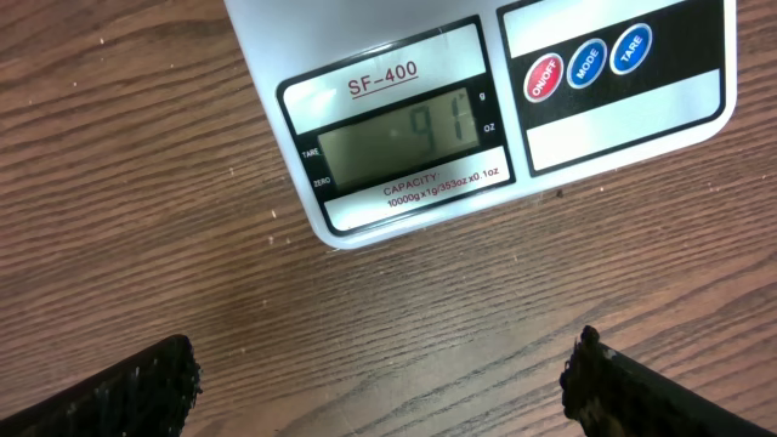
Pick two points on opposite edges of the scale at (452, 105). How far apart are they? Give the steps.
True span ≈ 15.4 cm
Edges: (271, 124), (724, 124)
Span in the image = 724 - 271 = 453 px
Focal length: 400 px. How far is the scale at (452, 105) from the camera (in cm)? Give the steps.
Distance from the camera = focal length * true span / span in the image = 400 * 15.4 / 453 = 13.6 cm
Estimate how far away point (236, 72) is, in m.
0.146
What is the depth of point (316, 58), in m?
0.124
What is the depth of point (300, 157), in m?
0.134
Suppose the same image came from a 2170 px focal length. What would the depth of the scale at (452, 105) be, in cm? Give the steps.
Distance from the camera = focal length * true span / span in the image = 2170 * 15.4 / 453 = 73.8 cm
